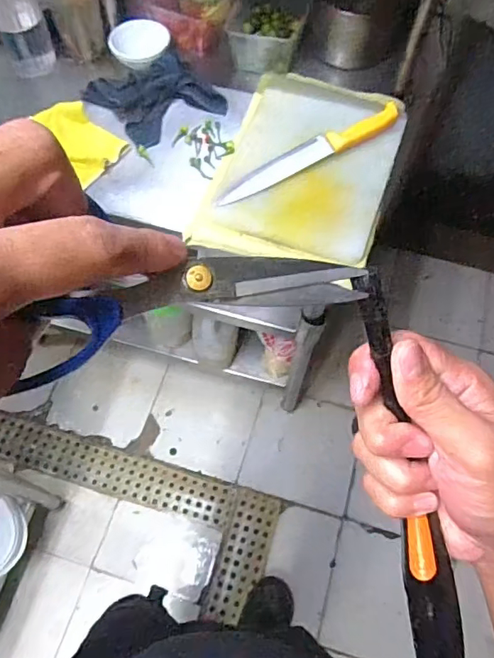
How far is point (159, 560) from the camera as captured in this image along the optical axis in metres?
1.319

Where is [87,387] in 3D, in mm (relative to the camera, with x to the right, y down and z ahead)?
(-481, 177, 1544)

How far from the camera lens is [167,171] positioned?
0.773 m

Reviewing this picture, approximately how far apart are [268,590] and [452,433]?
1.161 meters

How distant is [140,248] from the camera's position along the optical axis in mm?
176

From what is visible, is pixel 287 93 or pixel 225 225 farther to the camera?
pixel 287 93

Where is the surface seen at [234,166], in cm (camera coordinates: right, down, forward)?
(-1.9, -24.6, 77.3)

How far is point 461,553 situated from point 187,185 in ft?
2.056

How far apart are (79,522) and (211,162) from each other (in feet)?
3.354

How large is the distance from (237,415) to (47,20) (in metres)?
1.029

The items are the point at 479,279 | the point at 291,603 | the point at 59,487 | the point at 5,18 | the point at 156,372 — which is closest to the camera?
the point at 5,18

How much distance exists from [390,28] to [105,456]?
1.195 meters

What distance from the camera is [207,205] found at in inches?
29.32

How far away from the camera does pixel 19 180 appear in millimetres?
156

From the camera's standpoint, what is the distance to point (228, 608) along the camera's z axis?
1.274 m

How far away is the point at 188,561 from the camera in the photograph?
1321 millimetres

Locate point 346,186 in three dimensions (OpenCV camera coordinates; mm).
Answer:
(143, -207, 740)

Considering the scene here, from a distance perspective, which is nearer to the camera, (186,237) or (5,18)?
(186,237)

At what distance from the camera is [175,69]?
0.840 meters

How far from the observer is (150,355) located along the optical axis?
60.56 inches

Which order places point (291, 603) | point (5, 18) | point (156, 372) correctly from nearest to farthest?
point (5, 18), point (291, 603), point (156, 372)

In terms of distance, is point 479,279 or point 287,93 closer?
point 287,93

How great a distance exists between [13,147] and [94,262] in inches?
1.61
